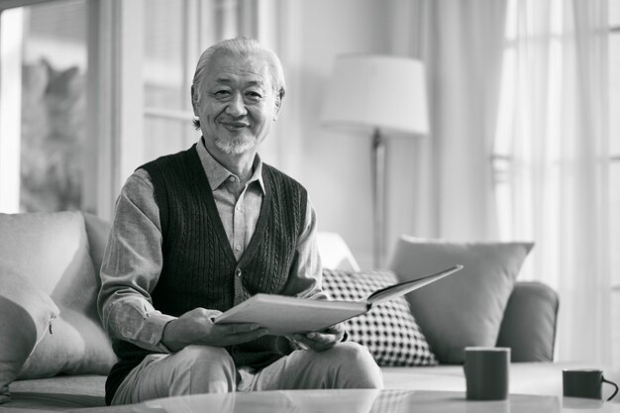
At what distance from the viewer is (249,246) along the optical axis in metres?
2.06

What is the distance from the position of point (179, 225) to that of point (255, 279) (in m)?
0.20

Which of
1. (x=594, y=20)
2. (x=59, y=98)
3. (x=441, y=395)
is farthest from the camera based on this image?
(x=59, y=98)

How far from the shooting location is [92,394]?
2.19m

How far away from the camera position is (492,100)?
4.43 metres

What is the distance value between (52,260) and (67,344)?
0.23m

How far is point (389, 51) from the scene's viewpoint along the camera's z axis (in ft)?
15.9

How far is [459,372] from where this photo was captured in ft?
9.28

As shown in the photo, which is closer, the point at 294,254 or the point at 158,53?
the point at 294,254

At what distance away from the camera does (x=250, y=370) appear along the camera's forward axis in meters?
2.01

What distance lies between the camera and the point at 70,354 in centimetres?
240

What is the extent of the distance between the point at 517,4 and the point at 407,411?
10.7 feet

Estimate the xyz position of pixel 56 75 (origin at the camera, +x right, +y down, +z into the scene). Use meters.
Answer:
(-2.39, -1.24, 9.02)

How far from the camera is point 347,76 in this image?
4227 mm

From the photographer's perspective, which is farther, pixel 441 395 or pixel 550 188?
pixel 550 188

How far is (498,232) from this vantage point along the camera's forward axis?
172 inches

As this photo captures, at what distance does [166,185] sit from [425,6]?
2937 millimetres

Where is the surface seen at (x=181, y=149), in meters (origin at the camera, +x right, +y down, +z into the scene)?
(-0.51, -0.23, 3.78)

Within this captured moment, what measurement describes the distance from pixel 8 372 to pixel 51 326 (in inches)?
11.8

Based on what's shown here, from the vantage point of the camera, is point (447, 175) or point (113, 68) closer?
point (113, 68)

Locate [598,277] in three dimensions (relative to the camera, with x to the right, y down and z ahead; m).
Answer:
(1.24, 0.31, 4.08)

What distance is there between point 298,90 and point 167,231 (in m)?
2.50

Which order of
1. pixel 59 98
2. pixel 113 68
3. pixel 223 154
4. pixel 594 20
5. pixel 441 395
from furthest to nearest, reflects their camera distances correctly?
pixel 59 98 > pixel 594 20 > pixel 113 68 > pixel 223 154 > pixel 441 395
